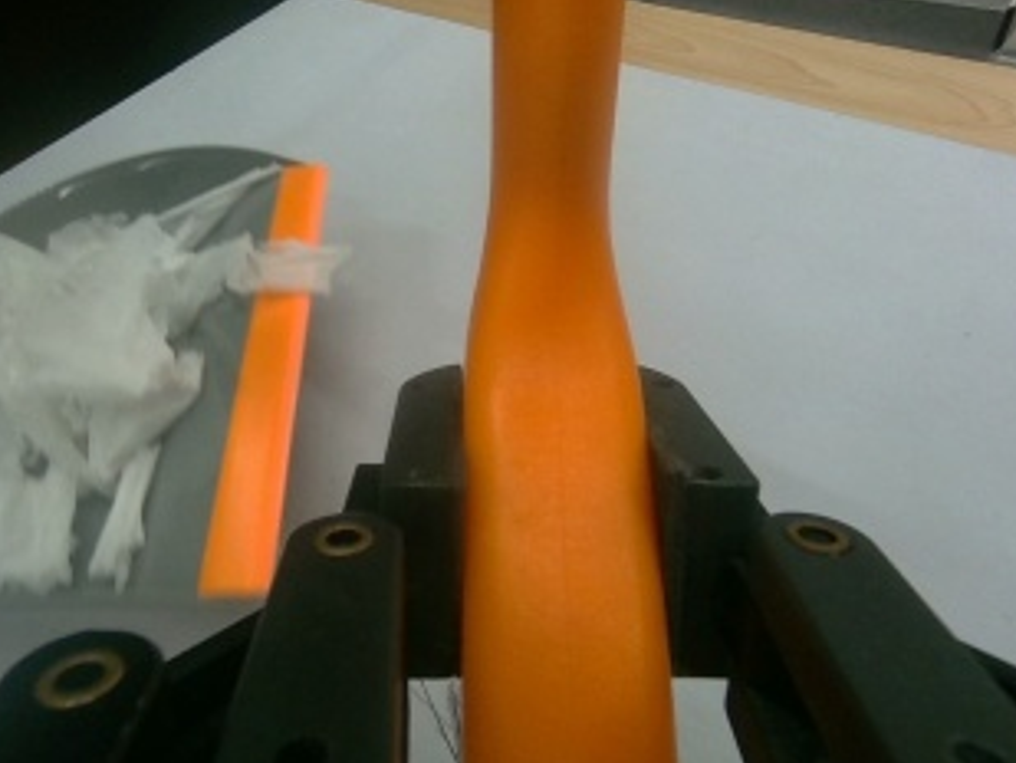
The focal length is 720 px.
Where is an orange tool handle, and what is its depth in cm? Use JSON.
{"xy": [567, 665], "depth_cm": 7.0}
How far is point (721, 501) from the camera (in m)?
0.07
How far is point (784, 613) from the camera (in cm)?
6.3
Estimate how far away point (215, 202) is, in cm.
26.1
